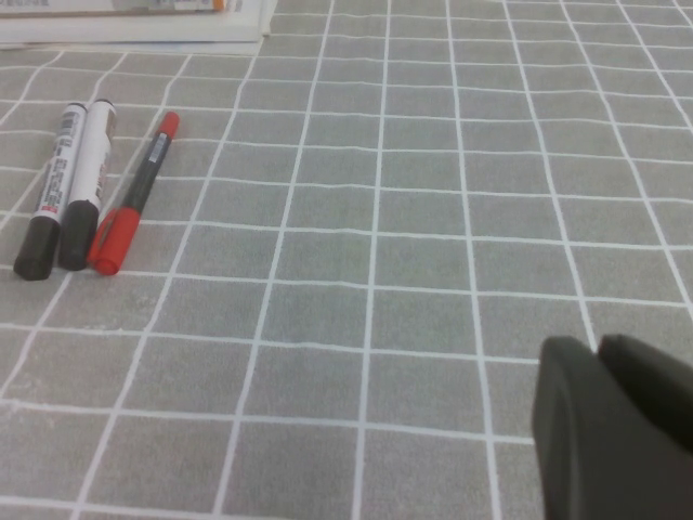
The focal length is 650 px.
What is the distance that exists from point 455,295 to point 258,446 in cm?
11.4

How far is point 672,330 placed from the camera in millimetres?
284

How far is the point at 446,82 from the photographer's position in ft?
1.47

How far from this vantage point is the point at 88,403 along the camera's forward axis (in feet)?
0.85

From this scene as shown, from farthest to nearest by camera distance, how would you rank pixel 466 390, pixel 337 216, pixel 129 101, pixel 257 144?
pixel 129 101 > pixel 257 144 > pixel 337 216 > pixel 466 390

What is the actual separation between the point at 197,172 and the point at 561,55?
0.28 metres

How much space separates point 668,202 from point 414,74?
19.1 cm

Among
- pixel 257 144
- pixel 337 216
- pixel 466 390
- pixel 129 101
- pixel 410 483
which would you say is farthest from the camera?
pixel 129 101

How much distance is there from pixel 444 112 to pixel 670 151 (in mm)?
134

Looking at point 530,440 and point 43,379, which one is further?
point 43,379

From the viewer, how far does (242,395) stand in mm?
262

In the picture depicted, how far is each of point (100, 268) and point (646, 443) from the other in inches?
10.80

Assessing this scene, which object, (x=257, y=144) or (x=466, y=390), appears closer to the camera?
(x=466, y=390)

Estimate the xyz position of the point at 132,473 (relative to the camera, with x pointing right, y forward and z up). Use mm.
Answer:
(-74, 239, -75)

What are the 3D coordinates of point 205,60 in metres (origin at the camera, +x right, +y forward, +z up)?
(-0.096, 0.476, 0.150)

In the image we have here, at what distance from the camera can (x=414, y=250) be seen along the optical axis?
0.32 metres

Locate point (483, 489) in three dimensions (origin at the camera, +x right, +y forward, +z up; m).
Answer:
(0.051, 0.232, -0.078)

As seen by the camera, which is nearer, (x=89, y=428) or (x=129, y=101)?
(x=89, y=428)

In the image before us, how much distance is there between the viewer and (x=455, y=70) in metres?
0.46

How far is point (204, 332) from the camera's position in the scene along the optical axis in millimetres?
287

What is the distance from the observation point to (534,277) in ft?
1.01

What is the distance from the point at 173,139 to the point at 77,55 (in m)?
0.14

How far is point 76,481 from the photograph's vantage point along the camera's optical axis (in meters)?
0.24
